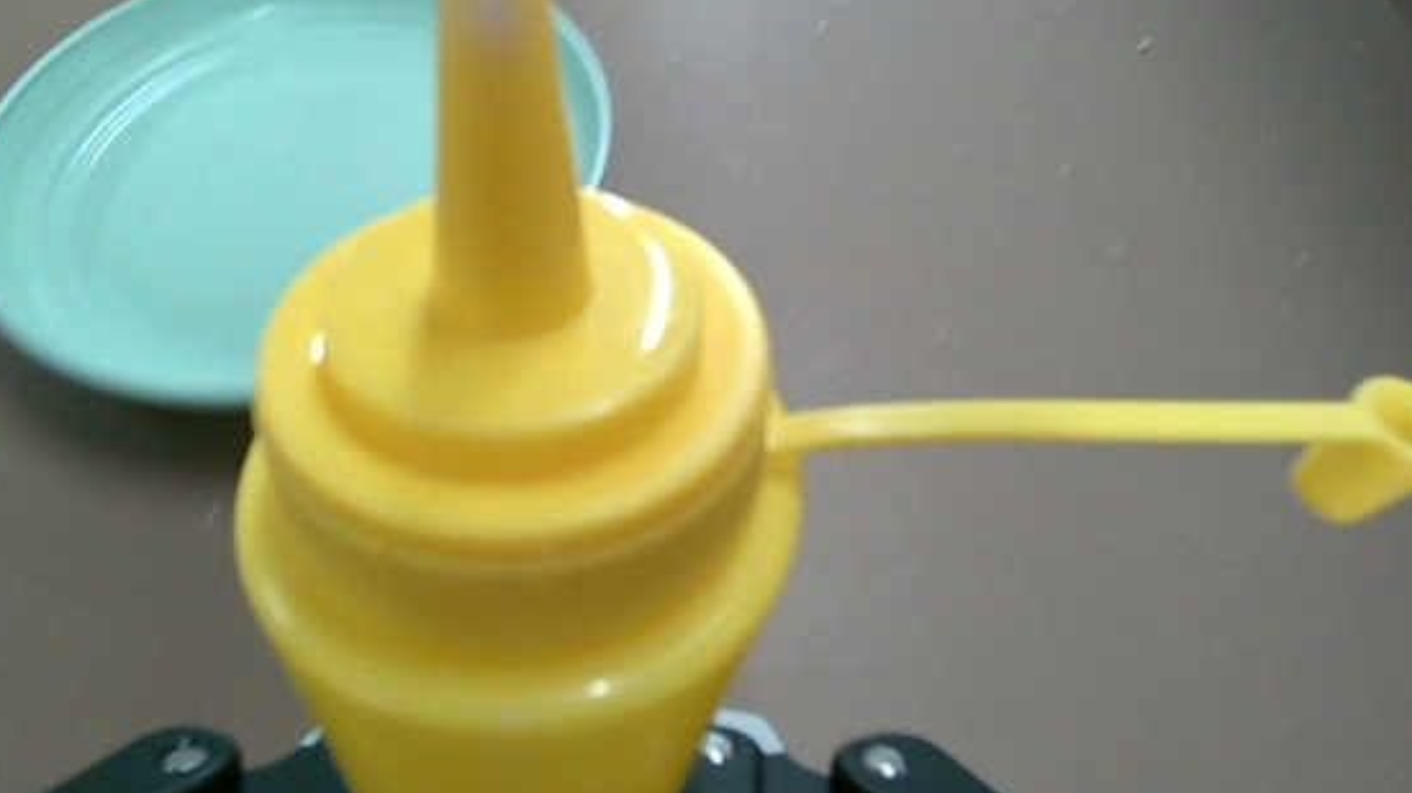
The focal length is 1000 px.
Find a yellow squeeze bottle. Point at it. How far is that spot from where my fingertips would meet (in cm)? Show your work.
Where the fingertips would meet: pixel (564, 673), depth ≈ 16.4 cm
Yellow squeeze bottle: pixel (517, 511), depth ≈ 6.8 cm
Forward = object depth - fingertip depth = 6.8 - 16.4 = -9.6 cm
Right of the fingertips ≈ 0.3 cm
Down from the fingertips ≈ -4.6 cm
Straight-line distance = √(forward² + right² + down²) = √((-9.6)² + 0.3² + (-4.6)²) = 10.6 cm
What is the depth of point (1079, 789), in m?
0.221
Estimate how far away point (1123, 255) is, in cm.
31.7
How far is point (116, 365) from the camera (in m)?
0.264
